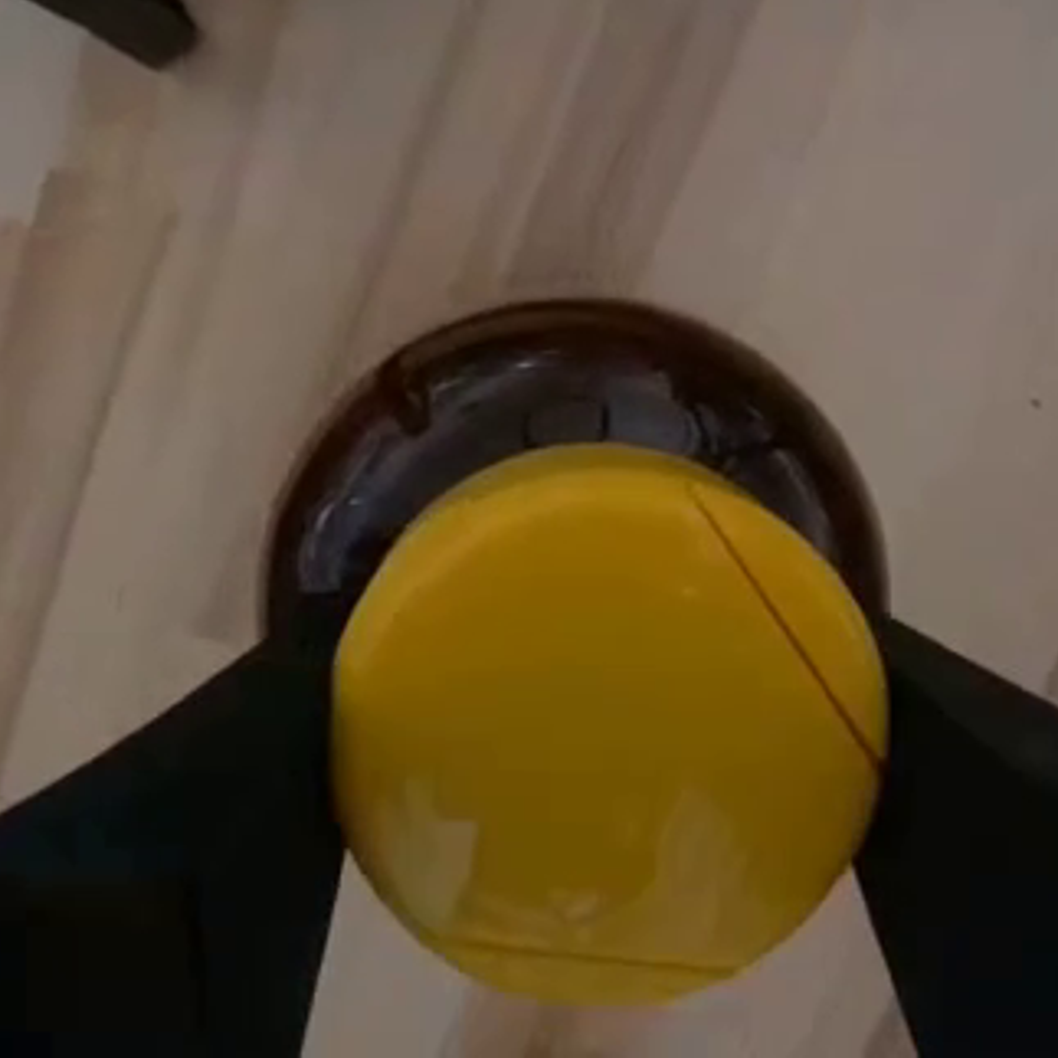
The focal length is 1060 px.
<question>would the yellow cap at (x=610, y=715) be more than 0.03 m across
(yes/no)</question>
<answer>Yes</answer>
